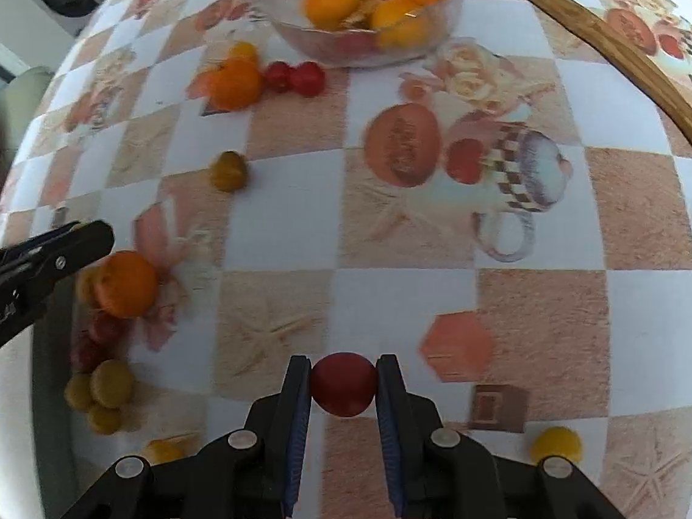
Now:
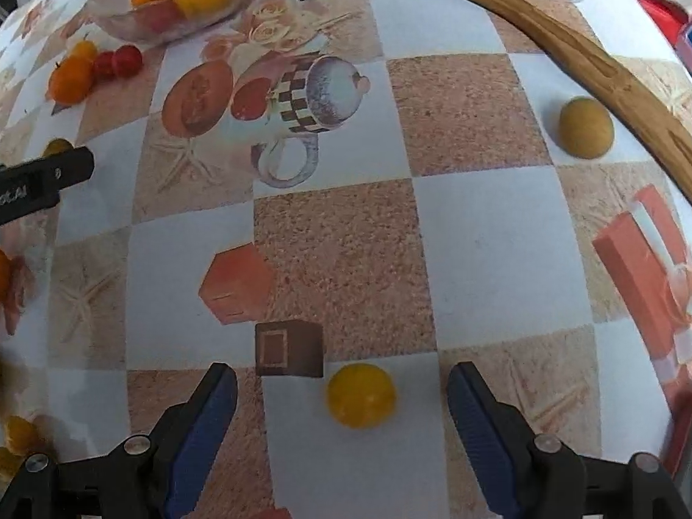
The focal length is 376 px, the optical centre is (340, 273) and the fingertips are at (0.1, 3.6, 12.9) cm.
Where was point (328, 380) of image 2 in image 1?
[532, 437]
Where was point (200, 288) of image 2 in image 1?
[420, 345]
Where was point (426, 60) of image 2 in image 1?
[614, 153]
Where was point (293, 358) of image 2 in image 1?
[503, 417]
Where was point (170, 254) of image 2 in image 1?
[383, 307]
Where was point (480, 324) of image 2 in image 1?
[637, 398]
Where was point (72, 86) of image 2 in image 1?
[239, 92]
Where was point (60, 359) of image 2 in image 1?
[232, 391]
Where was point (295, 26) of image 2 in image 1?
[496, 86]
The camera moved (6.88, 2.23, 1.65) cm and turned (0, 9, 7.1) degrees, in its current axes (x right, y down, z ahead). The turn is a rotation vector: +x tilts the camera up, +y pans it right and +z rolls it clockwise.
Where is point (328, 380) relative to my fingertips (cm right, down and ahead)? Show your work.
Same point in image 1: (532, 437)
Lens distortion: too large to triangulate
Estimated depth ≈ 12.9 cm
Right of the camera = (x - centre x) · depth / focal length = (328 - 340) · 12.9 / 376 = -0.4 cm
Down from the camera = (y - centre y) · depth / focal length = (380 - 273) · 12.9 / 376 = 3.7 cm
Offset = (right, down, depth) - fingertips = (-0.4, 3.7, 12.9) - (0.1, 3.6, 12.9) = (-0.5, 0.1, 0.0) cm
Between the fingers? yes
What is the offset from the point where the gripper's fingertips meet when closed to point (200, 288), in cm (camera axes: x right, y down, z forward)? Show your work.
Same point in image 1: (420, 345)
Lens distortion: small
Without the rotation = (420, 345) rotated by (0, -9, -7.1) degrees = (368, 337)
Parallax in x = 368 - 200 = 168 px
Pixels from centre = 368 - 340 = 28 px
Depth = (focal length · move right - pixels from centre · move ahead) / parallax = (376 · 6.88 - 28 · 1.65) / 168 = (2586.88 - 46.2) / 168 = 2540.68 / 168 = 15.1 cm
Right of the camera ≈ -5.9 cm
Down from the camera ≈ 0.6 cm
Offset = (right, down, depth) - fingertips = (-5.9, 0.6, 15.1) - (0.1, 3.6, 12.9) = (-6.0, -3.0, 2.2) cm
Between the fingers? no
